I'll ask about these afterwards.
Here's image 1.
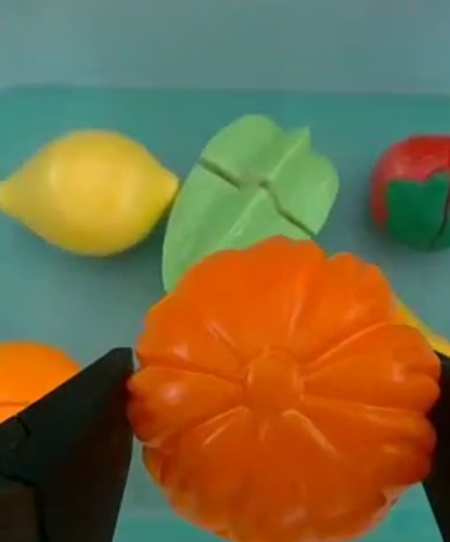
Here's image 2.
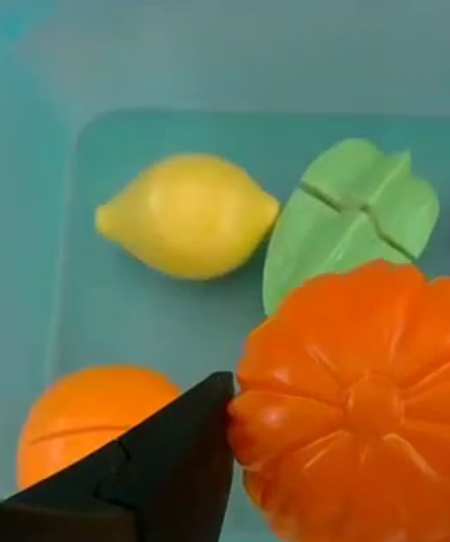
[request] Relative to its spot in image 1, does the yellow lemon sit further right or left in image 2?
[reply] right
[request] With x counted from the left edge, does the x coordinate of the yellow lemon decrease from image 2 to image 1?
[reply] yes
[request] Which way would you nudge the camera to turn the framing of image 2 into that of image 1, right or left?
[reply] right
